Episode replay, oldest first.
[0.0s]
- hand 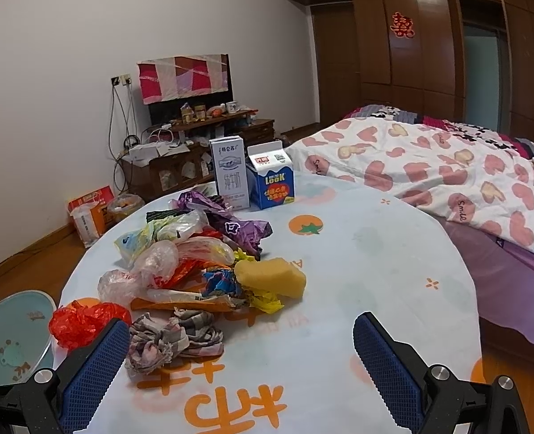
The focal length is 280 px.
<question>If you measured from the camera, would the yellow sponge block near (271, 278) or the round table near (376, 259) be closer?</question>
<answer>The yellow sponge block</answer>
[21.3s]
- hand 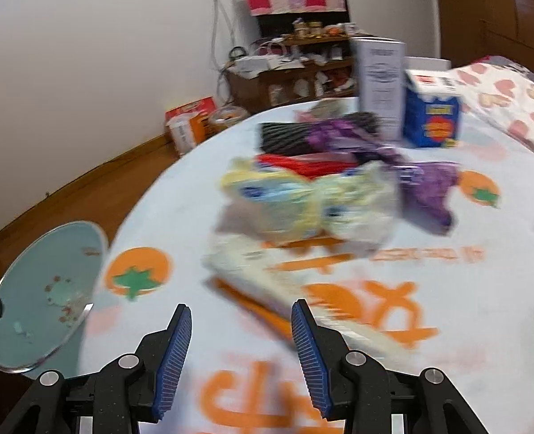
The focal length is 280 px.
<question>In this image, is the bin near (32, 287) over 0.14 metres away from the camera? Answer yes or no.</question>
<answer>Yes</answer>
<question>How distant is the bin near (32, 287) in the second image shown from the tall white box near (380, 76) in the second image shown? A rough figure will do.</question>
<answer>Roughly 0.6 metres</answer>
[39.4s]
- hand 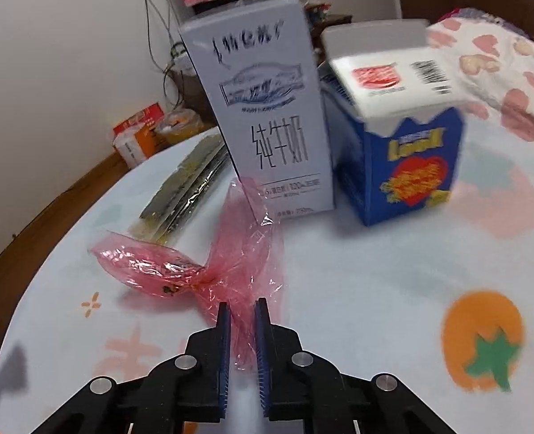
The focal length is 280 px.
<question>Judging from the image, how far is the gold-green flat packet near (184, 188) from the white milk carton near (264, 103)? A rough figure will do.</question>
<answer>Roughly 0.1 metres</answer>
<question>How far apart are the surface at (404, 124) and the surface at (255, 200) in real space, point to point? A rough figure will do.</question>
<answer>Roughly 0.1 metres</answer>
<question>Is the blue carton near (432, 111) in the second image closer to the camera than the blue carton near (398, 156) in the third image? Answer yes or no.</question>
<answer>No</answer>
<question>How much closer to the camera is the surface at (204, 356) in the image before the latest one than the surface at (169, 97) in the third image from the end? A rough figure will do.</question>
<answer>1.9 metres</answer>
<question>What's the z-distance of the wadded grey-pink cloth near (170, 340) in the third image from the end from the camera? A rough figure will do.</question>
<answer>Roughly 0.2 metres</answer>
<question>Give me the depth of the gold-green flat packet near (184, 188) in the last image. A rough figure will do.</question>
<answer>Roughly 0.2 metres</answer>
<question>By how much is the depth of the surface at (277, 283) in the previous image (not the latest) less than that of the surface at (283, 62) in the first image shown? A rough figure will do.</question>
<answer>3.2 metres</answer>
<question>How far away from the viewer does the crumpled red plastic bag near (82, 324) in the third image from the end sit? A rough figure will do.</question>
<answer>Roughly 0.2 metres</answer>
